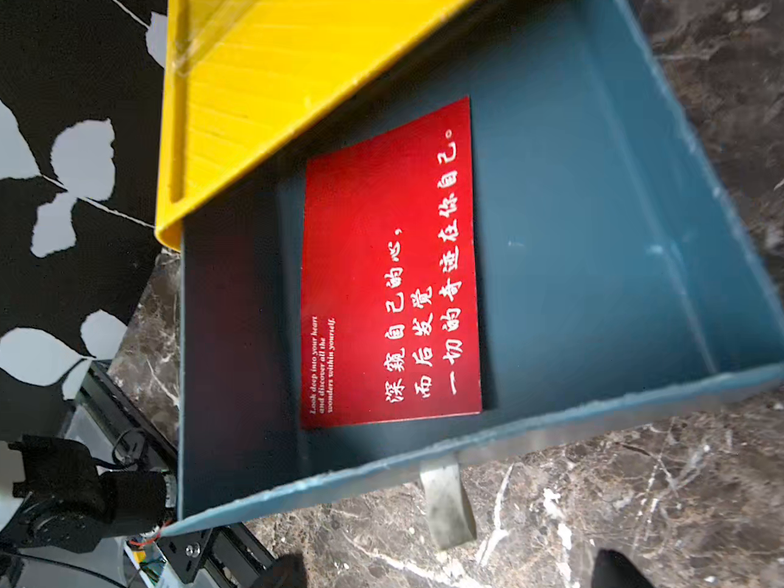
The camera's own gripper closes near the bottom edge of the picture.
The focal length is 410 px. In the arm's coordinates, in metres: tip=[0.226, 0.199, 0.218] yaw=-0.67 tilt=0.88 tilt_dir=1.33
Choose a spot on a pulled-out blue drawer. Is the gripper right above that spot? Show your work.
Pulled-out blue drawer: at (637, 324)
Where the gripper would land: (583, 516)
Error right in the image ~ 0.047 m
Error up in the image ~ 0.068 m
Image right, in the arm's axes = (cos(yaw), sin(yaw)) = (cos(-0.67), sin(-0.67)) = (0.784, -0.621)
Image up, in the arm's axes = (-sin(yaw), cos(yaw)) = (0.621, 0.784)
Move = error right * image right + error up * image up = 0.047 * (0.784, -0.621) + 0.068 * (0.621, 0.784) = (0.079, 0.024) m
Goal = tip + move = (0.226, 0.199) + (0.079, 0.024) = (0.305, 0.223) m
Distance to move = sqrt(0.079**2 + 0.024**2) = 0.083 m
Lined up (within 0.02 m)? 0.083 >= 0.02, so no
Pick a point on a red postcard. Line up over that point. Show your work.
Red postcard: at (389, 266)
Where the gripper would land: (583, 516)
Error right in the image ~ -0.056 m
Error up in the image ~ 0.110 m
Image right, in the arm's axes = (cos(yaw), sin(yaw)) = (cos(-0.67), sin(-0.67)) = (0.784, -0.621)
Image up, in the arm's axes = (-sin(yaw), cos(yaw)) = (0.621, 0.784)
Move = error right * image right + error up * image up = -0.056 * (0.784, -0.621) + 0.110 * (0.621, 0.784) = (0.024, 0.121) m
Goal = tip + move = (0.226, 0.199) + (0.024, 0.121) = (0.250, 0.320) m
Distance to move = sqrt(0.024**2 + 0.121**2) = 0.123 m
Lined up before moving (within 0.02 m)? 0.123 >= 0.02, so no
